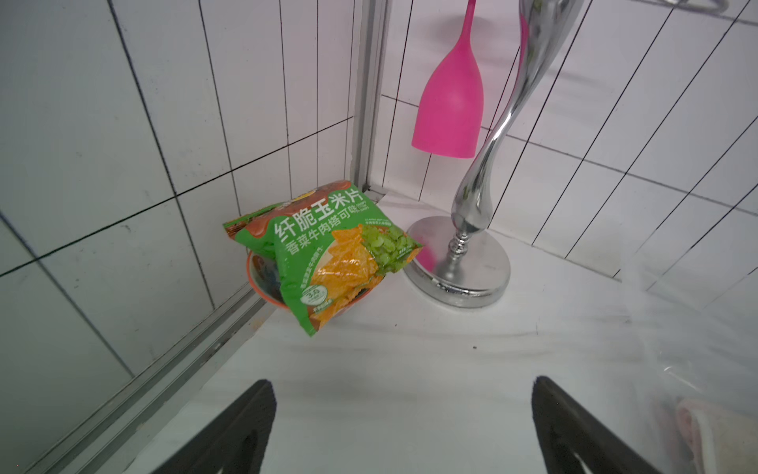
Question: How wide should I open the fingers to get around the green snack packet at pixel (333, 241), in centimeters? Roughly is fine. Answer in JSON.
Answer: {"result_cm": 11}

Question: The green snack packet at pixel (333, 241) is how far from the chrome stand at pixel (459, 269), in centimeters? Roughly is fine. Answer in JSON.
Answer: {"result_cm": 17}

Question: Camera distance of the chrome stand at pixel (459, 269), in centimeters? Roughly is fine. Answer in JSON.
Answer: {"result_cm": 32}

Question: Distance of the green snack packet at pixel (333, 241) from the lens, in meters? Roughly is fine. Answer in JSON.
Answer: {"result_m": 0.22}

